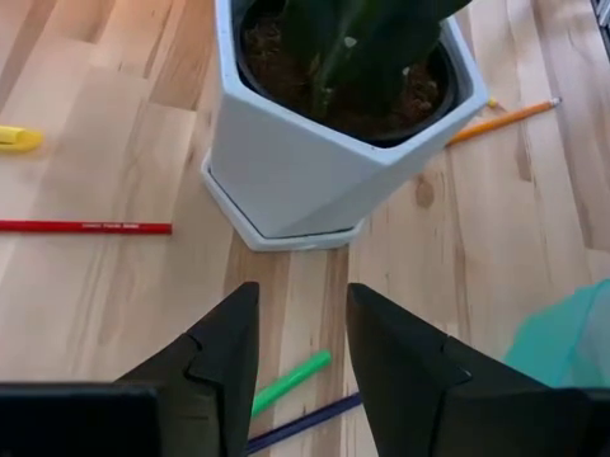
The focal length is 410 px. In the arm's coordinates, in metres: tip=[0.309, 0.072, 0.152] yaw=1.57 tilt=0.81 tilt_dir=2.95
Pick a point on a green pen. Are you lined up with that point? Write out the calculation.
Green pen: at (289, 380)
Spot straight below the gripper: (237, 374)
Offset right in the picture ~ 0.032 m
Offset up in the picture ~ -0.003 m
Picture right, in the arm's axes = (cos(yaw), sin(yaw)) = (cos(1.57), sin(1.57)) = (0.001, 1.000)
Picture up, in the arm's axes = (-sin(yaw), cos(yaw)) = (-1.000, 0.001)
Move = offset right * picture right + offset up * picture up = 0.032 * (0.001, 1.000) + (-0.003) * (-1.000, 0.001) = (0.003, 0.032) m
New position = tip + move = (0.309, 0.072) + (0.003, 0.032) = (0.312, 0.104) m
Length of the move = sqrt(0.003**2 + 0.032**2) = 0.032 m
Lined up (within 0.02 m)? 0.032 >= 0.02, so no
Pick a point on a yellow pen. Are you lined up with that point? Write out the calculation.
Yellow pen: at (0, 135)
Spot straight below the gripper: (237, 374)
Offset right in the picture ~ -0.169 m
Offset up in the picture ~ 0.149 m
Picture right, in the arm's axes = (cos(yaw), sin(yaw)) = (cos(1.57), sin(1.57)) = (0.001, 1.000)
Picture up, in the arm's axes = (-sin(yaw), cos(yaw)) = (-1.000, 0.001)
Move = offset right * picture right + offset up * picture up = -0.169 * (0.001, 1.000) + 0.149 * (-1.000, 0.001) = (-0.149, -0.169) m
New position = tip + move = (0.309, 0.072) + (-0.149, -0.169) = (0.160, -0.097) m
Length of the move = sqrt((-0.149)**2 + (-0.169)**2) = 0.225 m
Lined up (within 0.02 m)? 0.225 >= 0.02, so no
